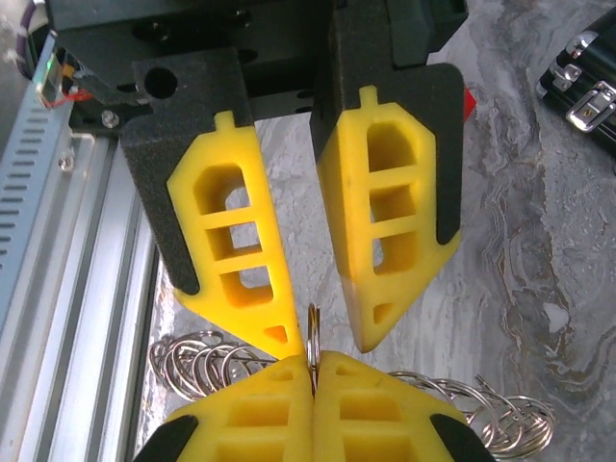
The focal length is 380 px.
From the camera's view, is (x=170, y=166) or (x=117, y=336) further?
(x=117, y=336)

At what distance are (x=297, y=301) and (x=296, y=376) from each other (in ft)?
0.63

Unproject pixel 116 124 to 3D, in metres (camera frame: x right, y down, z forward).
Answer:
(-0.161, -0.089, 0.312)

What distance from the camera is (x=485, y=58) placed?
1.234 feet

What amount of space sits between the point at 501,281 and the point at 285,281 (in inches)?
9.80

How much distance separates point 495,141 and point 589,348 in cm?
18.2

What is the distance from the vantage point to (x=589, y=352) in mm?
264

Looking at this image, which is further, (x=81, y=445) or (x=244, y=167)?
(x=81, y=445)

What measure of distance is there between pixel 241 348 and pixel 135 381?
7.6 centimetres

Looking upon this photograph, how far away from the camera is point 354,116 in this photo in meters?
0.08

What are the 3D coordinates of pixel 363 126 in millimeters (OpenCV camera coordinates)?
(11, -22, 78)

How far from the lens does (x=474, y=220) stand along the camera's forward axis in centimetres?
30.2

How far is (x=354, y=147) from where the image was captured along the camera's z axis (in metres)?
0.08

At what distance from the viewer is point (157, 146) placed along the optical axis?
7.4 cm

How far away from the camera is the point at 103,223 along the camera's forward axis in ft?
0.94

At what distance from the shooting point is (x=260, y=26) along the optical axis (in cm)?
7.6

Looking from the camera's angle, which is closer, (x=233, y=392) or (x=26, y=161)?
(x=233, y=392)
